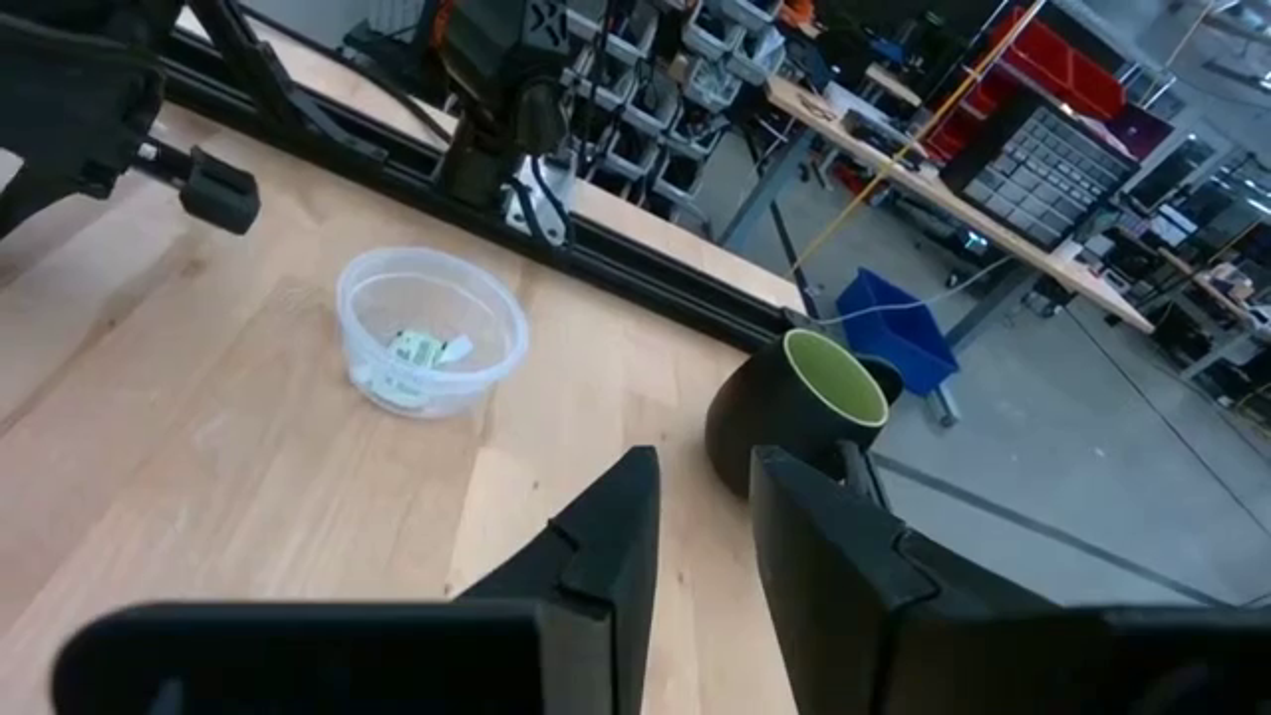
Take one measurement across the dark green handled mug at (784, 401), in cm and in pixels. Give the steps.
True size ≈ 8.6 cm
Endpoints: (745, 362), (841, 457)
Size in the image = √((841 − 745)² + (457 − 362)²) = 135 px
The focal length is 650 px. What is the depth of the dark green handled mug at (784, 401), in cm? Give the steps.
Depth = focal length × true size / size in the image = 650 × 8.6 / 135 = 41.4 cm
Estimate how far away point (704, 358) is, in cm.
55.7
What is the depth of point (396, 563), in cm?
30.0
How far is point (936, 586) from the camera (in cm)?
6.1
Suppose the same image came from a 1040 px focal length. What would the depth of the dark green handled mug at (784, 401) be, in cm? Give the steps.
Depth = focal length × true size / size in the image = 1040 × 8.6 / 135 = 66.3 cm
